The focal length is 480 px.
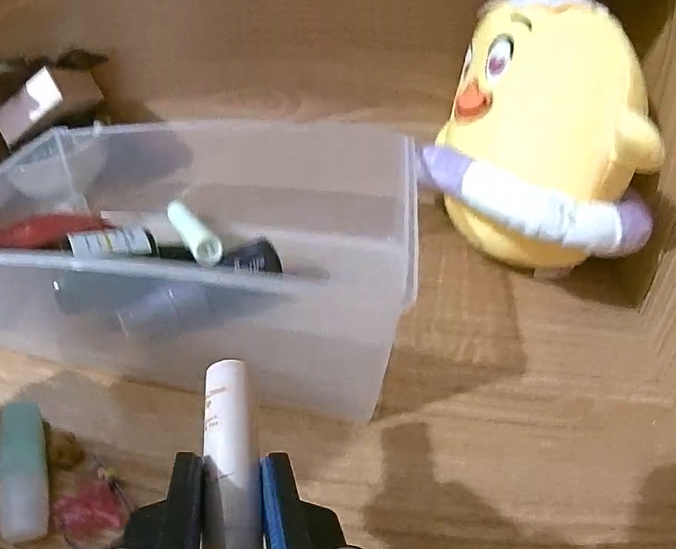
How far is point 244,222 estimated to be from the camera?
0.331 meters

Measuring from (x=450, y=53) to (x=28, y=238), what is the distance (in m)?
0.332

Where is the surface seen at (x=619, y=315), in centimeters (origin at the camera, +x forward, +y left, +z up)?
(27.8, -19.1, -1.8)

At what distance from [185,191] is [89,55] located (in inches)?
6.90

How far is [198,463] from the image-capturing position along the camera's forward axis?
0.104m

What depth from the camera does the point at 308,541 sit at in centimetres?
7.8

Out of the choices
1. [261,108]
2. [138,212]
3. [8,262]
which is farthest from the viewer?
[261,108]

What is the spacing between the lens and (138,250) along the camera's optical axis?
0.744 feet

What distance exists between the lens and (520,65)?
0.232 m

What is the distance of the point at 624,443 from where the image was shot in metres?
0.198

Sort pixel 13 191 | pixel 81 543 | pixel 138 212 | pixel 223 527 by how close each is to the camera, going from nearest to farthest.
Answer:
pixel 223 527 < pixel 81 543 < pixel 13 191 < pixel 138 212

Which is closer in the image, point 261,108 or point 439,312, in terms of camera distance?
point 439,312

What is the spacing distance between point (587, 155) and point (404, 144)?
10.9cm

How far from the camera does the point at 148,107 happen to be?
39.2 centimetres

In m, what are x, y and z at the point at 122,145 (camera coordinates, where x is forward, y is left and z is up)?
(0.302, 0.146, 0.095)

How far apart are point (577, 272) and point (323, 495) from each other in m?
0.244

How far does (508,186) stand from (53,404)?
0.827ft

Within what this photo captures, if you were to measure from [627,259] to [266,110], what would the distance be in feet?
1.012

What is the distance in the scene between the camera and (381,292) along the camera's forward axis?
15.6 centimetres

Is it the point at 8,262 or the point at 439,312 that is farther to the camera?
the point at 439,312

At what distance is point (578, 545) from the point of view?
0.513ft

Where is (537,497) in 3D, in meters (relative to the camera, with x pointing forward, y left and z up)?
(0.175, -0.091, -0.088)
